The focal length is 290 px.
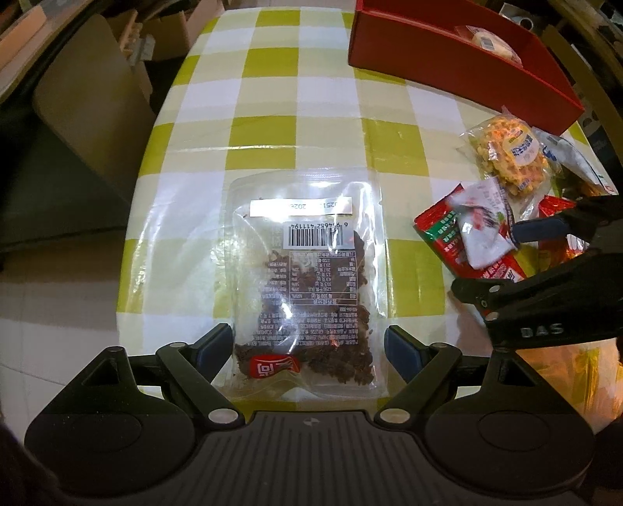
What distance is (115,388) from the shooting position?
0.06 metres

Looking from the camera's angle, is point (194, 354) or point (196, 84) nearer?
point (194, 354)

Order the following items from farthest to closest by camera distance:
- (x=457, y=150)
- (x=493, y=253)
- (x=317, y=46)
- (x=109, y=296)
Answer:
(x=109, y=296), (x=317, y=46), (x=457, y=150), (x=493, y=253)

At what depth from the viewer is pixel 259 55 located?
249 millimetres

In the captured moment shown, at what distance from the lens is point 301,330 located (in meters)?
0.14

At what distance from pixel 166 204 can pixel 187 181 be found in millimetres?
24

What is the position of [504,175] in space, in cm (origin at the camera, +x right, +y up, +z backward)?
(17.4, 7.9, -20.9)

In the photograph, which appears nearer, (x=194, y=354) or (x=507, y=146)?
(x=194, y=354)

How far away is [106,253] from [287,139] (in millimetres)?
425

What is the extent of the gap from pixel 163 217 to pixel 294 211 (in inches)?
4.42

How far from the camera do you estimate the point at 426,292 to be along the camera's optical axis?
0.654 feet

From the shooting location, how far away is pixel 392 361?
0.13 metres

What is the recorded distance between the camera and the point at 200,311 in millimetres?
188

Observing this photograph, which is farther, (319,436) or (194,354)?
(194,354)

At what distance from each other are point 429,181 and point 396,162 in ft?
0.10

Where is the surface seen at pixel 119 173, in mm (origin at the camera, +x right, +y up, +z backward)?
(-171, 81, -212)

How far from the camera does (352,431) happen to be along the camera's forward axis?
0.06 m

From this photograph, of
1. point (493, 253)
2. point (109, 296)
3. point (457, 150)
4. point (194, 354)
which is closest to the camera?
point (194, 354)

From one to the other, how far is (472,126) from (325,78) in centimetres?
15.6

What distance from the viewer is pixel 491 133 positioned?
0.21m

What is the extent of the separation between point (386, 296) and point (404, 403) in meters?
0.14

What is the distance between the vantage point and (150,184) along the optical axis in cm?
20.7

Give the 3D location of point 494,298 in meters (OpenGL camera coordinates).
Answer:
(0.102, -0.019, -0.137)
